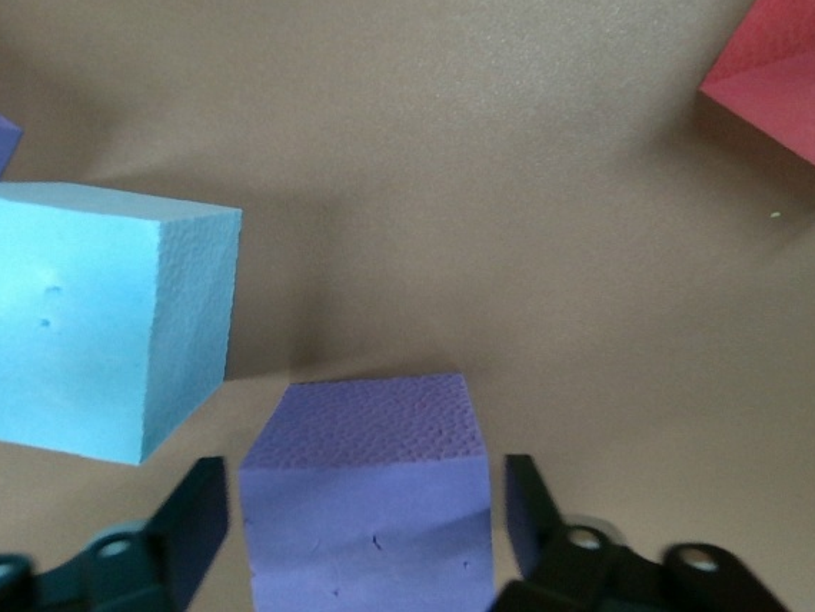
From the jaws, how far left or right is the purple block at column 366, row 499? Answer in a sentence.

Relative to the jaws, the side-to-side position of the purple block at column 366, row 499 is 0.1 inches right.

